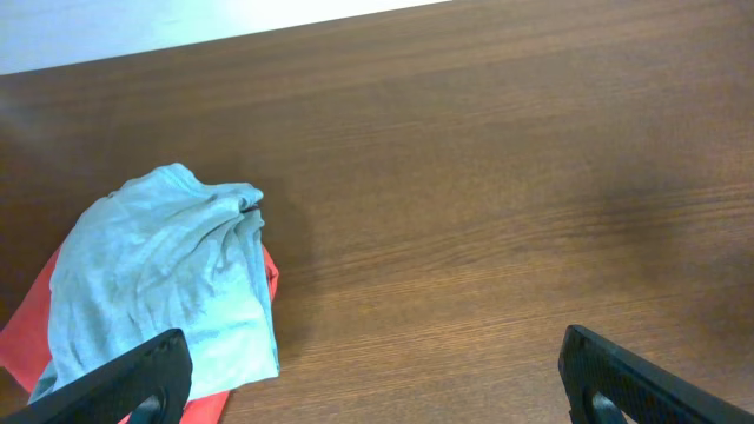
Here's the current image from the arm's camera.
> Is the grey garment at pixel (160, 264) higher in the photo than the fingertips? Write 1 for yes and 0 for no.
1.
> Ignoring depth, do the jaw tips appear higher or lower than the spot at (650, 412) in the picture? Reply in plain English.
The jaw tips are higher in the picture.
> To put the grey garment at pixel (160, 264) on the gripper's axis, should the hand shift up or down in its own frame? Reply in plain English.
It's down in the gripper's frame.
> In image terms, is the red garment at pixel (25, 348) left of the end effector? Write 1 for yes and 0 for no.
1
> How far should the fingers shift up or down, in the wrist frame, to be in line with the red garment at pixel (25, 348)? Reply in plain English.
Move 6.8 in down.
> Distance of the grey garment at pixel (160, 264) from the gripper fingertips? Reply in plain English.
The gap is 10.6 in.
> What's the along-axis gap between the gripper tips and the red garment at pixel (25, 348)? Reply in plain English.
The red garment at pixel (25, 348): 6.6 in.
